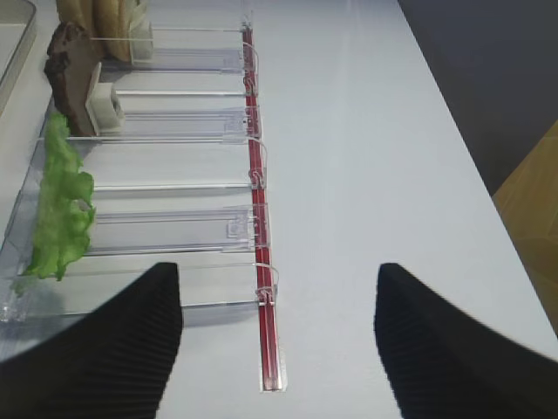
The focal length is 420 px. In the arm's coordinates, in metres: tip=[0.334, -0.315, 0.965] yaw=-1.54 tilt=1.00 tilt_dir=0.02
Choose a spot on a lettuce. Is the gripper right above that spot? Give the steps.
Lettuce: pixel (66, 211)
Where the gripper would land: (270, 415)
Error right in the picture ≈ -0.118 m
Error up in the picture ≈ 0.092 m
Picture right, in the arm's axes = (cos(yaw), sin(yaw)) = (cos(-1.54), sin(-1.54)) = (0.031, -1.000)
Picture up, in the arm's axes = (-sin(yaw), cos(yaw)) = (1.000, 0.031)
Move = error right × picture right + error up × picture up = -0.118 × (0.031, -1.000) + 0.092 × (1.000, 0.031) = (0.088, 0.121) m
Goal = tip + move = (0.334, -0.315) + (0.088, 0.121) = (0.422, -0.194) m
Distance to move = √(0.088² + 0.121²) = 0.150 m
Lined up (within 0.02 m)? 0.150 ≥ 0.02, so no
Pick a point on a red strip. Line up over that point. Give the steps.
Red strip: pixel (268, 329)
Where the gripper would land: (270, 415)
Error right in the picture ≈ -0.002 m
Error up in the picture ≈ 0.052 m
Picture right, in the arm's axes = (cos(yaw), sin(yaw)) = (cos(-1.54), sin(-1.54)) = (0.031, -1.000)
Picture up, in the arm's axes = (-sin(yaw), cos(yaw)) = (1.000, 0.031)
Move = error right × picture right + error up × picture up = -0.002 × (0.031, -1.000) + 0.052 × (1.000, 0.031) = (0.052, 0.004) m
Goal = tip + move = (0.334, -0.315) + (0.052, 0.004) = (0.386, -0.311) m
Distance to move = √(0.052² + 0.004²) = 0.052 m
Lined up already (within 0.02 m)? 0.052 ≥ 0.02, so no
